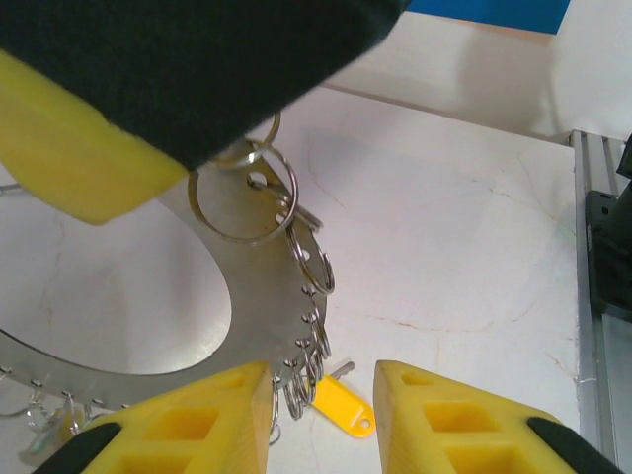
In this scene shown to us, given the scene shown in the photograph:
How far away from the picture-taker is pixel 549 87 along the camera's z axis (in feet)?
1.94

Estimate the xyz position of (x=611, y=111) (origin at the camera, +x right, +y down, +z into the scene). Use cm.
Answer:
(44.0, -18.7, 57.4)

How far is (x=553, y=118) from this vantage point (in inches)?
24.15

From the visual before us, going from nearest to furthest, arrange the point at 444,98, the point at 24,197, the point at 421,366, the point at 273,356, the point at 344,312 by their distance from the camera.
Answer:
the point at 273,356 < the point at 421,366 < the point at 344,312 < the point at 24,197 < the point at 444,98

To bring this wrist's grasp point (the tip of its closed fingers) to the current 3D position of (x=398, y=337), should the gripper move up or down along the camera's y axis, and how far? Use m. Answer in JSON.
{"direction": "down", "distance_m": 0.038}

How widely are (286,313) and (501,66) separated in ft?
2.12

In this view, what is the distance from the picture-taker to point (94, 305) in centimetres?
28.4

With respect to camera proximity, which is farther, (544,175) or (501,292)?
(544,175)

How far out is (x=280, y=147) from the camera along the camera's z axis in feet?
1.63

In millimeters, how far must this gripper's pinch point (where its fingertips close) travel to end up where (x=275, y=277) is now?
29

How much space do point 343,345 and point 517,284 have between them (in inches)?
6.58

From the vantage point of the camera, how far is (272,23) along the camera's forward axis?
4.3cm

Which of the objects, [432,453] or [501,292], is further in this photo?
[501,292]

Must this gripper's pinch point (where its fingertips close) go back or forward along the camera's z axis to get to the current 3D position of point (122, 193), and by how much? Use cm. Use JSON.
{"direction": "back", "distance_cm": 3.7}

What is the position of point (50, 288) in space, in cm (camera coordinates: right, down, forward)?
(-20.3, 4.0, 29.4)

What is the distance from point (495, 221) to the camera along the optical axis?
15.67 inches

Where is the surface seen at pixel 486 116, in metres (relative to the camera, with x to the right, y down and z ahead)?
(0.288, -0.204, 0.656)

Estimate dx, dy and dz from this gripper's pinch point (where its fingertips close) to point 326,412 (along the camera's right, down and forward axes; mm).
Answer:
(4, 69, 136)

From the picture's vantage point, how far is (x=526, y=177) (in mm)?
477

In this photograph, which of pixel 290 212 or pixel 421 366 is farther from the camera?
pixel 421 366

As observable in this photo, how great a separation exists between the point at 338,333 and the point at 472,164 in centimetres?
32.5

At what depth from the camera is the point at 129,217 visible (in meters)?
0.37

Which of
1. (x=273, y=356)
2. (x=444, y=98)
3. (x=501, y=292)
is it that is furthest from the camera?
(x=444, y=98)

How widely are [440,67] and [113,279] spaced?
59.5 cm

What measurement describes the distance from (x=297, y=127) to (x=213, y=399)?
50.8 centimetres

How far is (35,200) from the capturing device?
378 mm

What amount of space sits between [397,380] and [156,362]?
0.22m
